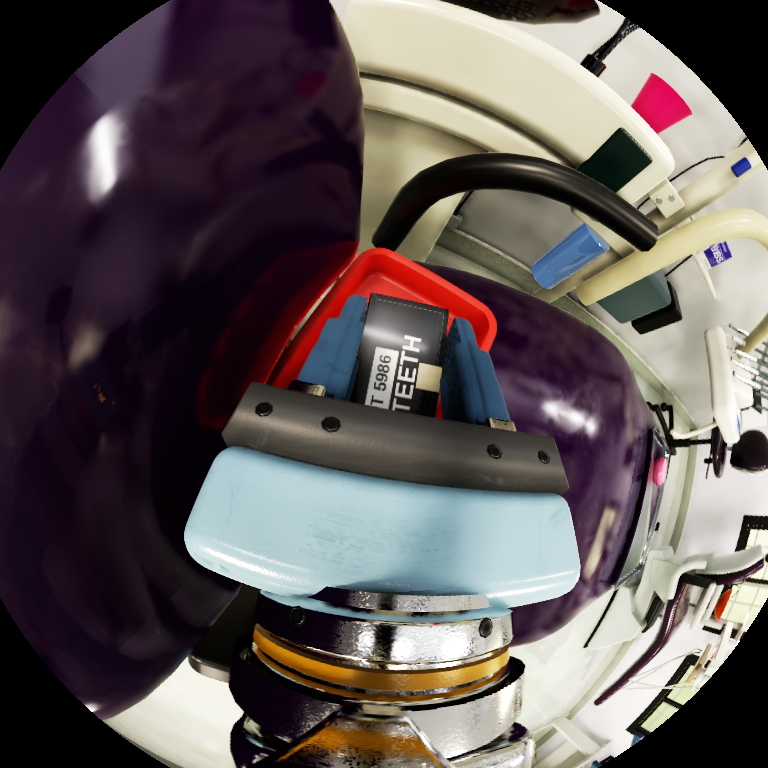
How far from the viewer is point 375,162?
31.5cm

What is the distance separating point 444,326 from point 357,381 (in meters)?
0.060

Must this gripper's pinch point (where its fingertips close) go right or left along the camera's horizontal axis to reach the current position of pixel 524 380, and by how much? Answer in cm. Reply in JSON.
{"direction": "right", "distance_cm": 15.2}

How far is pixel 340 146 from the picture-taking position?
0.131 metres

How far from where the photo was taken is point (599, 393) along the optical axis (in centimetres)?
28.1

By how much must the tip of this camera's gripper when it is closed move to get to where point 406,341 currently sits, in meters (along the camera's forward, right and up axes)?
(-0.002, 0.000, -0.009)

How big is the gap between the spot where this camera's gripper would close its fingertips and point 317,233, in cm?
9.8

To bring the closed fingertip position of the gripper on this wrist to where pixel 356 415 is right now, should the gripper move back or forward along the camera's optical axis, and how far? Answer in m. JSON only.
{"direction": "back", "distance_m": 0.083}

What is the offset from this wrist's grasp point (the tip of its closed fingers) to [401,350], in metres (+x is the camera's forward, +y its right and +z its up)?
(-0.003, -0.003, -0.014)

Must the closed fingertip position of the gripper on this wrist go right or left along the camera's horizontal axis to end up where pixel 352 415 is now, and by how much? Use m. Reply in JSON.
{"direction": "left", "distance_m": 0.021}

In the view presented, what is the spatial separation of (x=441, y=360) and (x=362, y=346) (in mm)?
45

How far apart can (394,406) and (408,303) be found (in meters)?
0.061

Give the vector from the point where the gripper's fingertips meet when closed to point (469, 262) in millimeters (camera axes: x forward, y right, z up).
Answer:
(747, 311, 428)

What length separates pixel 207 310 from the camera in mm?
113

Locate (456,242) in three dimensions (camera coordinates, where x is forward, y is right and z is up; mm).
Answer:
(834, 260, 508)

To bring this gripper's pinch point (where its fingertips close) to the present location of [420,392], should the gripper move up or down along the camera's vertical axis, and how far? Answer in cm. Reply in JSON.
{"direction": "down", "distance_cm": 3.7}

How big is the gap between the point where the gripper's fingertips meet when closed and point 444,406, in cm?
5.4

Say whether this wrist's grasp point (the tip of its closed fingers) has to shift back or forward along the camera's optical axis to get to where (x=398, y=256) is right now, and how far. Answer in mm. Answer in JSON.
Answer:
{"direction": "forward", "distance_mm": 106}

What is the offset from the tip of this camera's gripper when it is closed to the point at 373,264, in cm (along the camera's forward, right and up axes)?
(12.1, -2.4, 9.8)

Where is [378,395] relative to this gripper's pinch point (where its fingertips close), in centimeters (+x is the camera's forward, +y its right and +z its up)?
(-0.9, -1.6, -3.9)
